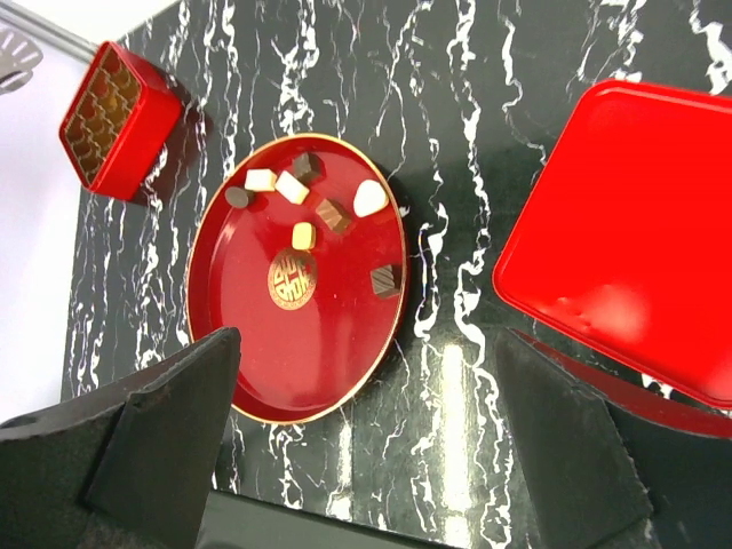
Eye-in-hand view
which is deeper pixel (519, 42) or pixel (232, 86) pixel (232, 86)
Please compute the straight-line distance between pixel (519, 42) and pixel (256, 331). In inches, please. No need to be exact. 15
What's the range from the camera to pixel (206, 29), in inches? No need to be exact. 25
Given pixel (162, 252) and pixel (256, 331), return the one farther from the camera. pixel (162, 252)
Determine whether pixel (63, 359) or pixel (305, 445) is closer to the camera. pixel (305, 445)
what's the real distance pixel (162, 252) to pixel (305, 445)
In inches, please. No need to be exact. 14
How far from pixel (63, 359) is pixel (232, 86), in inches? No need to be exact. 21
